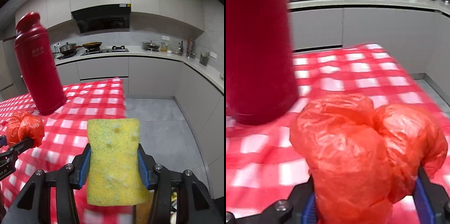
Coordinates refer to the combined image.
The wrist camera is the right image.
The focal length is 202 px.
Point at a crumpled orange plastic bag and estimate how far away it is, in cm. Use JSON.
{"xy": [367, 154], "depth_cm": 9.1}
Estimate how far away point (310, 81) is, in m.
0.35
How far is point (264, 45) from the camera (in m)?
0.22
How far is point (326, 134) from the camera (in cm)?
9.5
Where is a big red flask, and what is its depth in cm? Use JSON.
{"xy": [248, 22], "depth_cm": 19.2}
